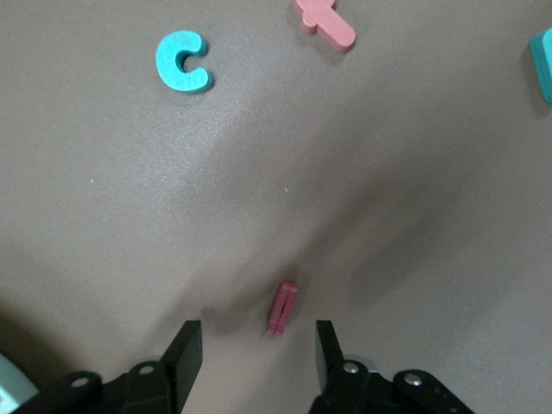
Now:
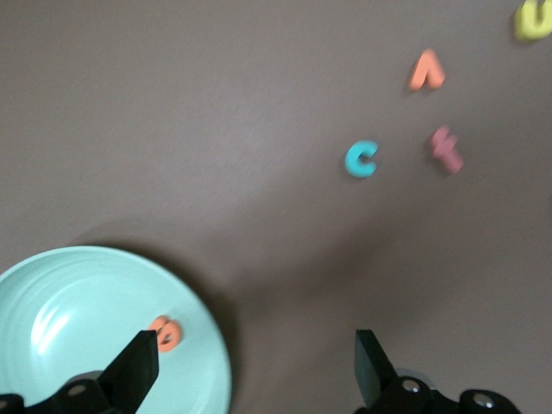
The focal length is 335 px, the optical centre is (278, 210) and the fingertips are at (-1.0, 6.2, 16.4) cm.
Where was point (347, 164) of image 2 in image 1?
[163, 74]
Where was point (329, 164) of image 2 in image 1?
[134, 80]
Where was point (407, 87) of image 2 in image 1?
out of view
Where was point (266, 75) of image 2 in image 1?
out of view
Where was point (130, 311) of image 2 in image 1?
out of view
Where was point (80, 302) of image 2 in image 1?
out of view
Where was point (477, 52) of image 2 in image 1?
out of view
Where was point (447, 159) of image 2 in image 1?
[328, 30]
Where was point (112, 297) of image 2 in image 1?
out of view
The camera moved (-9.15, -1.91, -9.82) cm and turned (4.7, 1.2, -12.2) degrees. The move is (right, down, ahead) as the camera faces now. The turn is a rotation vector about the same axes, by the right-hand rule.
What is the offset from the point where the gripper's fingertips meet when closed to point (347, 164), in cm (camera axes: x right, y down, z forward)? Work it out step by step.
In image 1: (163, 74)
Lens distortion: small
With the camera's turn undone = (163, 74) rotated by (-4.7, -1.2, 12.2) degrees = (187, 83)
Disparity in x = 187 - 347 = -160 px
Pixels from centre = 187 - 278 = -91 px
Depth = (focal length * move right - pixels from centre * move ahead) / disparity = (335 * (-9.15) - (-91) * (-9.82)) / (-160) = (-3065.25 - 893.62) / (-160) = -3958.87 / (-160) = 24.7 cm
Right of the camera = (x - centre x) * depth / focal length = (347 - 278) * 24.7 / 335 = 5.1 cm
Down from the camera = (y - centre y) * depth / focal length = (164 - 210) * 24.7 / 335 = -3.4 cm
Offset = (right, down, depth) - fingertips = (5.1, -3.4, 24.7) - (-1.0, 6.2, 16.4) = (6.1, -9.6, 8.3) cm
If I closed now, would that point be between the fingertips? no
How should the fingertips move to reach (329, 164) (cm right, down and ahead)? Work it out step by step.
In image 1: (134, 80)
Lens distortion: small
With the camera's turn undone = (134, 80) rotated by (-4.7, -1.2, 12.2) degrees = (158, 82)
Disparity in x = 158 - 329 = -171 px
Pixels from centre = 158 - 278 = -120 px
Depth = (focal length * move right - pixels from centre * move ahead) / disparity = (335 * (-9.15) - (-120) * (-9.82)) / (-171) = (-3065.25 - 1178.4) / (-171) = -4243.65 / (-171) = 24.8 cm
Right of the camera = (x - centre x) * depth / focal length = (329 - 278) * 24.8 / 335 = 3.8 cm
Down from the camera = (y - centre y) * depth / focal length = (164 - 210) * 24.8 / 335 = -3.4 cm
Offset = (right, down, depth) - fingertips = (3.8, -3.4, 24.8) - (-1.0, 6.2, 16.4) = (4.8, -9.6, 8.4) cm
If I closed now, would that point be between the fingertips? no
